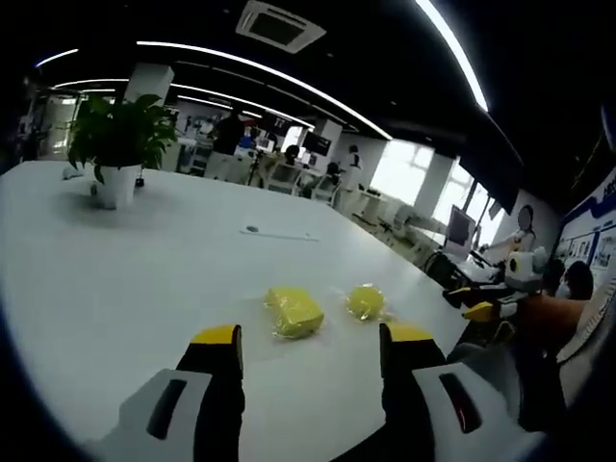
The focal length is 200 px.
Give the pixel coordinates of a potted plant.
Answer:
(117,144)

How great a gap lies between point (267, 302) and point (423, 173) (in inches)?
216.05

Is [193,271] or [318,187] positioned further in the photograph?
[318,187]

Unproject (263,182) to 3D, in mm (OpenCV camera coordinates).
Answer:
(-704, -705, 2855)

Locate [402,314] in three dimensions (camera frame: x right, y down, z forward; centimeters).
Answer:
(23.9, 21.8, 46.5)

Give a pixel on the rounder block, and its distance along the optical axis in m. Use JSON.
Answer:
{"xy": [366, 301], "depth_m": 0.406}

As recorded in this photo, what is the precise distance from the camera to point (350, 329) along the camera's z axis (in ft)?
1.188

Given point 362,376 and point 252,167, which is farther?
point 252,167

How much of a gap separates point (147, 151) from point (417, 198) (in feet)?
17.750

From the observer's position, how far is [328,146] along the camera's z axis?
3.861 meters

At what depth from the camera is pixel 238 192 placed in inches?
37.23

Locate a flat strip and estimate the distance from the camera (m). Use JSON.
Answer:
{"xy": [274, 232], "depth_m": 0.672}

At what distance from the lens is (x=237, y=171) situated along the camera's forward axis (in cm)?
299.8

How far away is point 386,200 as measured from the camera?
16.182ft

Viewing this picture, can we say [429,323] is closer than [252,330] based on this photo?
No

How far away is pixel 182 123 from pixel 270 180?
12.598ft

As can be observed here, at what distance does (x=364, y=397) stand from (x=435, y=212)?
5.136 m

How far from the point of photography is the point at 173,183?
29.38 inches

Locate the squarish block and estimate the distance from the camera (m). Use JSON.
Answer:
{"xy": [295, 312], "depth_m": 0.306}

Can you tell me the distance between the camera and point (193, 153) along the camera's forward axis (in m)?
2.580

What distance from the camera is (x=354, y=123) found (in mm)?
5751

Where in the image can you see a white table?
[115,269]
